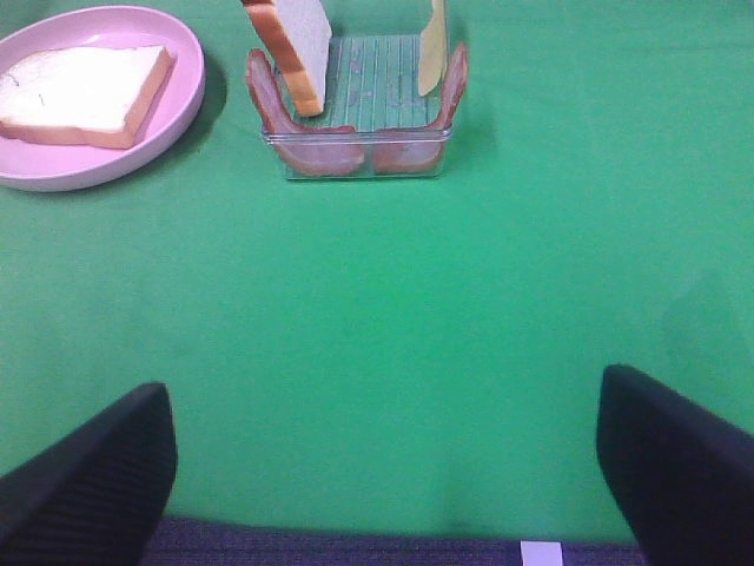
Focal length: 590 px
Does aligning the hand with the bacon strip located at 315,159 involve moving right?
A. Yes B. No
B
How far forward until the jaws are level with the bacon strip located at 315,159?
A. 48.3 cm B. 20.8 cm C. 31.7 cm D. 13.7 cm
C
